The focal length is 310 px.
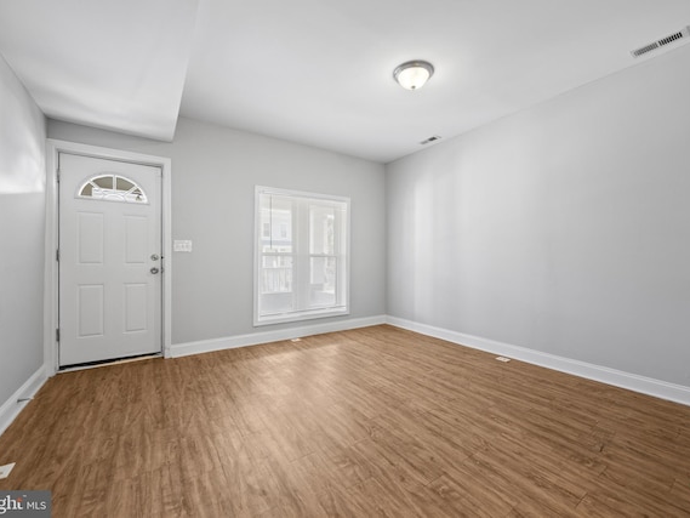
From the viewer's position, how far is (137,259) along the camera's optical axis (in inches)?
145

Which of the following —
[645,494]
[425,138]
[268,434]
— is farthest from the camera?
[425,138]

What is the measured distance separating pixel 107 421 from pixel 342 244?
3.72 meters

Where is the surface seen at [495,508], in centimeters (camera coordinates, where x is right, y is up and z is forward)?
(72, -119, 143)

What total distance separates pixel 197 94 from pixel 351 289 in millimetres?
3438

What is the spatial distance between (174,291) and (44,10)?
271cm

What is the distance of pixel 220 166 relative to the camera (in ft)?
13.4

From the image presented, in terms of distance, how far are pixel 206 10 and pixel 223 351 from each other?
3.50 m

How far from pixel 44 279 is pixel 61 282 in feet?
0.48

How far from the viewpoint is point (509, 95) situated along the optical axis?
3.24 meters

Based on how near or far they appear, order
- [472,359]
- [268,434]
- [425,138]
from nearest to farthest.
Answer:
[268,434] → [472,359] → [425,138]

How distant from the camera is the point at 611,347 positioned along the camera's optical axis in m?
2.84

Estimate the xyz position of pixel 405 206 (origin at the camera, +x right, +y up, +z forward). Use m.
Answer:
(1.06, 0.90, 5.22)

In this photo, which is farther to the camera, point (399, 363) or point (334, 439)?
point (399, 363)

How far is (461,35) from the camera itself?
2.39 meters

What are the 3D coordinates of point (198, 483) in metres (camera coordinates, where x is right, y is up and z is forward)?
(-0.77, -1.19, 1.65)

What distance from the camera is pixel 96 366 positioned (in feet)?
11.2

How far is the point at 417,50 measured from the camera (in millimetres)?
2562

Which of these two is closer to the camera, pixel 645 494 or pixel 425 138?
pixel 645 494

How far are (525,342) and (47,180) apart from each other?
5.45 metres

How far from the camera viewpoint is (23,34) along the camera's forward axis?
2.07 metres

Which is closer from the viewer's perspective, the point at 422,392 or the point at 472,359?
the point at 422,392

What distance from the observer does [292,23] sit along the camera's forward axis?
2.31m
